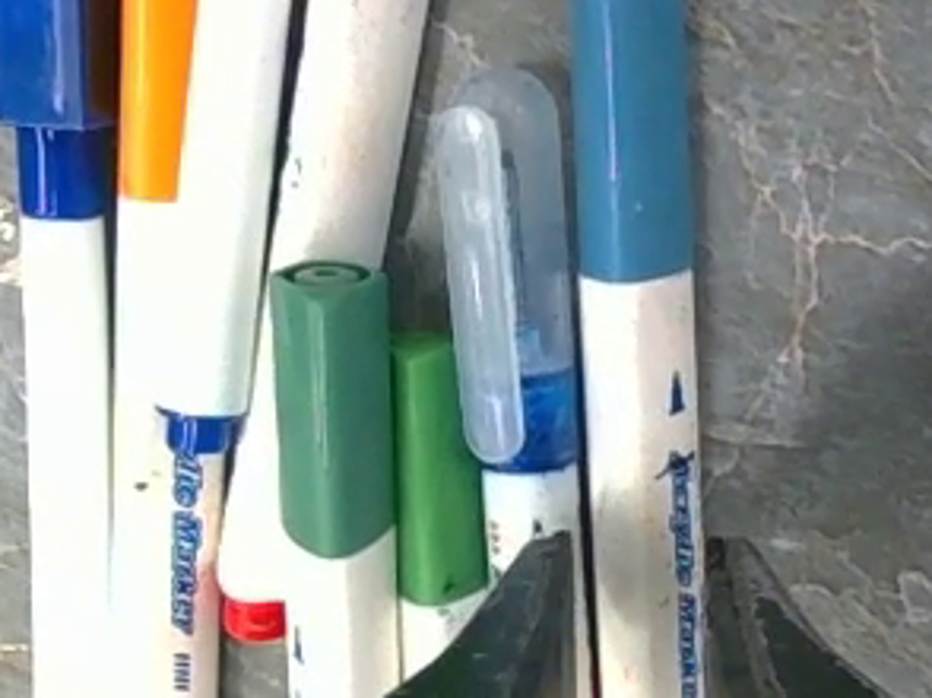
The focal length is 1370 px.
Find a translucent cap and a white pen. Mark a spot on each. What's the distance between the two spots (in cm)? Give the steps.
Translucent cap: at (499, 128), depth ≈ 14.5 cm
White pen: at (629, 33), depth ≈ 14.0 cm
Difference in the image plane ≈ 1.6 cm
Depth difference = 14.5 − 14.0 = 0.5 cm
Total distance = √(difference in the image plane² + depth difference²) = √(1.6² + 0.5²) = 1.7 cm
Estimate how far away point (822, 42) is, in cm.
14.7
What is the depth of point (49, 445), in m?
0.161
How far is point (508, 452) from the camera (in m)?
0.151
